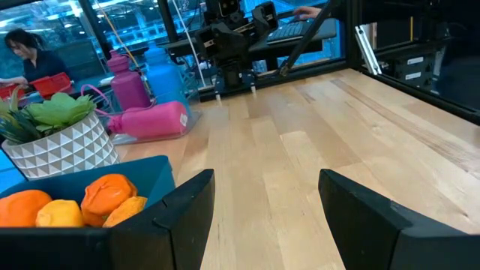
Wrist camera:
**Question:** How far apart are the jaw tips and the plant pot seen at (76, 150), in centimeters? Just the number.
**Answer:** 37.3

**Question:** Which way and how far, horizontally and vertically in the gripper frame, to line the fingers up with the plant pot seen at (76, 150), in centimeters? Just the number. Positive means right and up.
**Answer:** [-26.7, -9.1]

